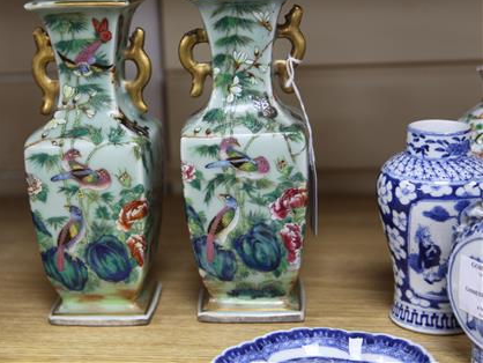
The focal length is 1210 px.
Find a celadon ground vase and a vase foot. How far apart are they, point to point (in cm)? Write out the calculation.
Celadon ground vase: at (244, 157), depth ≈ 89.3 cm
Vase foot: at (108, 311), depth ≈ 95.1 cm
Offset in the image plane ≈ 16.0 cm
Depth offset = 95.1 - 89.3 = 5.8 cm
Total distance = sqrt(offset in the image plane^2 + depth offset^2) = sqrt(16.0^2 + 5.8^2) = 17.0 cm
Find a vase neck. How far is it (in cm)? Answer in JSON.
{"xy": [240, 45], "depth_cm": 89.6}
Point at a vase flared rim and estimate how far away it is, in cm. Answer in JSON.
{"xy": [84, 1], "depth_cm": 88.8}
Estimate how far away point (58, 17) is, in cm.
90.4
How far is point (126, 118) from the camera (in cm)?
91.9
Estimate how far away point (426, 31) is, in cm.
117.7
